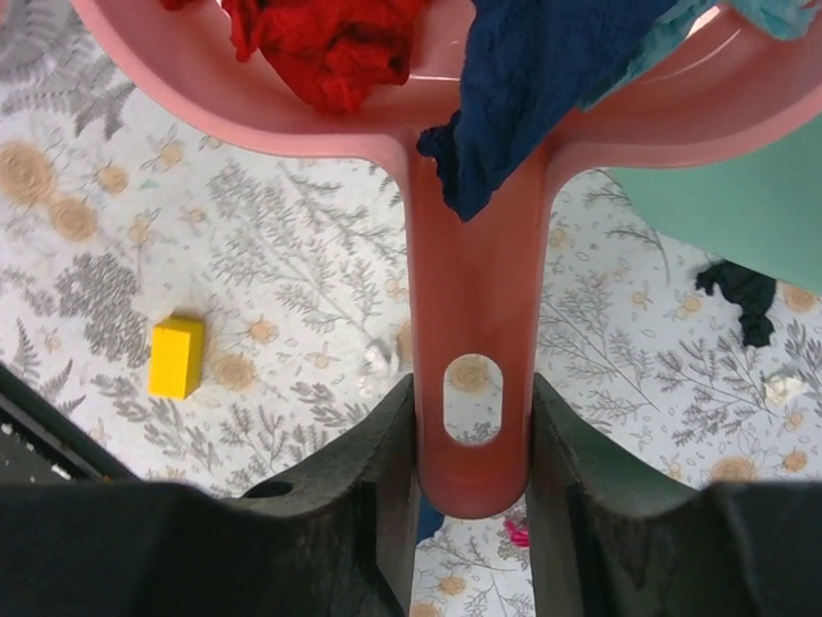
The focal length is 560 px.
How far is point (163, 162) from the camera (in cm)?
37.0
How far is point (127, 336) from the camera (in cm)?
39.5
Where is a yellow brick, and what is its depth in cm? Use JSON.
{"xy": [177, 333], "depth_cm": 37.3}
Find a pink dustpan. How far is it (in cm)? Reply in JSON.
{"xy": [741, 86], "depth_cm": 9.6}
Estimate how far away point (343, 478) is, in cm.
7.8
